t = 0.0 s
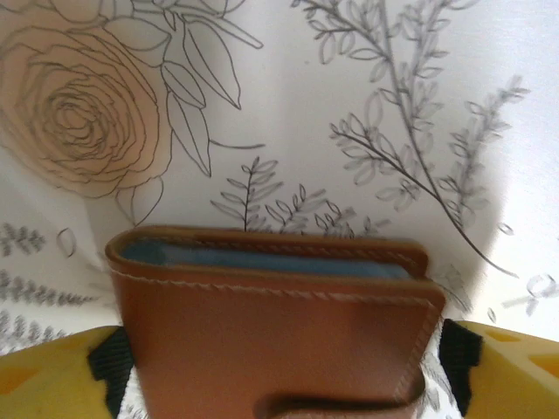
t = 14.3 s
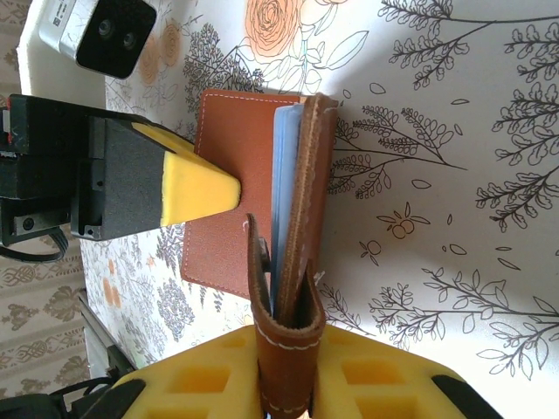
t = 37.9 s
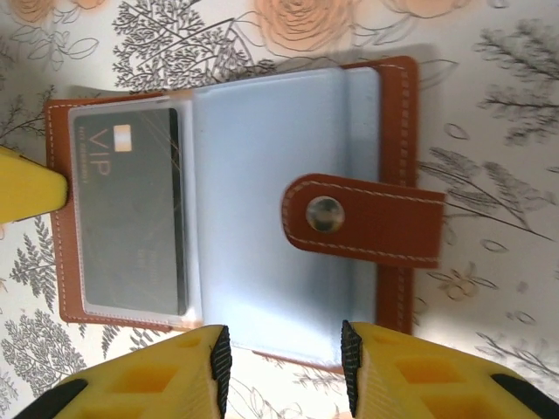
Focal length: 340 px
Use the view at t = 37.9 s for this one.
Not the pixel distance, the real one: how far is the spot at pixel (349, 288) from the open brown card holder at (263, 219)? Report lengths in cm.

3.8

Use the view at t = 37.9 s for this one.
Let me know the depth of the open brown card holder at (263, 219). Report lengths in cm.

12.0

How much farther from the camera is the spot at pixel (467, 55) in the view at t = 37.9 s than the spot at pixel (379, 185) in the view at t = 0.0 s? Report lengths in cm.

2.2

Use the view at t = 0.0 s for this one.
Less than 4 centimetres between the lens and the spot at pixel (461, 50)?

No

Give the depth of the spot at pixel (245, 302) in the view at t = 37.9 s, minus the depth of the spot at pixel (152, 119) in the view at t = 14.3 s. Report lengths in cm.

-14.2

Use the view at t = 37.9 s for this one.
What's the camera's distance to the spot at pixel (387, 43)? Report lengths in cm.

10.9

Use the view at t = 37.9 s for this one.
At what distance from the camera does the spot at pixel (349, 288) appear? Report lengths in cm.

11.5

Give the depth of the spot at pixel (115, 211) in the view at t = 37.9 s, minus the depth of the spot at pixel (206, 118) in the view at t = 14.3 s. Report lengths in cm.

-2.8

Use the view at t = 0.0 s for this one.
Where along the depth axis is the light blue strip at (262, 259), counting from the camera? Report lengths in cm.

8.4

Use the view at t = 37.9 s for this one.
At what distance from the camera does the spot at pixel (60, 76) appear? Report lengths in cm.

16.8

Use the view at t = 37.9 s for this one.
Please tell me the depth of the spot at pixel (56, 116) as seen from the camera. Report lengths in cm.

15.1

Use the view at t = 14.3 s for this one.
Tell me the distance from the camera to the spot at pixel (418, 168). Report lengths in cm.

11.3

